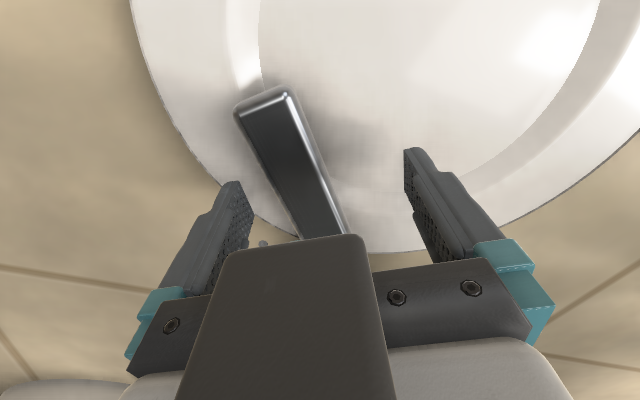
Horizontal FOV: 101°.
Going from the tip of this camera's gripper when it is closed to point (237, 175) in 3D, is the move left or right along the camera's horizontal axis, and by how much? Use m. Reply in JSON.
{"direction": "left", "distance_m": 0.056}

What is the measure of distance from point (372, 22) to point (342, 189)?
0.10m

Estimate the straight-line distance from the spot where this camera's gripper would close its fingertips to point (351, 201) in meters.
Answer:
0.04

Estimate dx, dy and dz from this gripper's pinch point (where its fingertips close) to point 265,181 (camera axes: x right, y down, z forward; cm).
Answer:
(-3.8, -0.3, 1.8)

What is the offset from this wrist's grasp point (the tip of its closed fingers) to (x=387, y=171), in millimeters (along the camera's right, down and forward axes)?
(45, -11, 24)

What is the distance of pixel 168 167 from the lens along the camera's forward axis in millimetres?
184

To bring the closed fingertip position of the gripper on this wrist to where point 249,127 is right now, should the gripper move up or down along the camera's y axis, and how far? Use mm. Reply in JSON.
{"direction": "up", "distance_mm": 28}

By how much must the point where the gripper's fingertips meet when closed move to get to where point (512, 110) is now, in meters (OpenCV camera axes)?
(0.114, -0.045, 0.000)

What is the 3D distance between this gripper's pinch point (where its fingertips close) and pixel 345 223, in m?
0.03

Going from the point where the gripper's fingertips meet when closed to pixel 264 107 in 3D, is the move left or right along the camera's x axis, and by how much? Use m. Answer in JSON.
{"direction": "left", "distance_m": 0.029}

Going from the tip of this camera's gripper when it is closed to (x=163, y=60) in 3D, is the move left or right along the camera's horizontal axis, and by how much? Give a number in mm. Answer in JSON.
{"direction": "left", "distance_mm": 80}

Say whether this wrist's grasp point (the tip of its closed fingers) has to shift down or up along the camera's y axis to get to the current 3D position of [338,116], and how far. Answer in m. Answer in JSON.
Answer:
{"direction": "up", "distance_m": 0.041}

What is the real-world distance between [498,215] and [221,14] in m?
0.21

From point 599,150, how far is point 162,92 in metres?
0.26

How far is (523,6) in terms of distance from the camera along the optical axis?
5.03 inches

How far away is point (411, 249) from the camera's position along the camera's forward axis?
0.21m

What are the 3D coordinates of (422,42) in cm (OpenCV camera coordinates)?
(5.3, -8.2, 13.6)

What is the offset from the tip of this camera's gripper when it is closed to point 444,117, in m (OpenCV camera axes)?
(0.074, -0.041, 0.002)

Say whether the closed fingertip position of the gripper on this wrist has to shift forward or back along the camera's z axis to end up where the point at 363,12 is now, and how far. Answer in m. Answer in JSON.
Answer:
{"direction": "back", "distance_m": 0.029}

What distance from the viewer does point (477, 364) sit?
0.166ft
